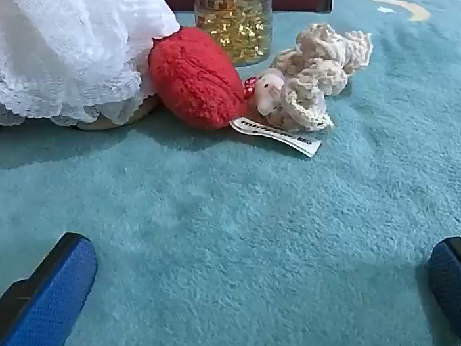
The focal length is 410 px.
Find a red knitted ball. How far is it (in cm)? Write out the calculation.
Location: (195, 76)
Opposite edges: (154, 42), (239, 117)
Apparent size = sqrt((239 - 154)^2 + (117 - 42)^2) = 113 px
Physical size ≈ 4.4 cm
Distance = focal length * physical size / apparent size = 410 * 4.4 / 113 = 16.0 cm
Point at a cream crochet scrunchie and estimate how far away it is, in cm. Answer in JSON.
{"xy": [317, 76], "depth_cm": 15.2}
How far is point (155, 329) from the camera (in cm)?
9.1
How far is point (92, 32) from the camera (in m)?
0.13
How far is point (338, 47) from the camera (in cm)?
15.9
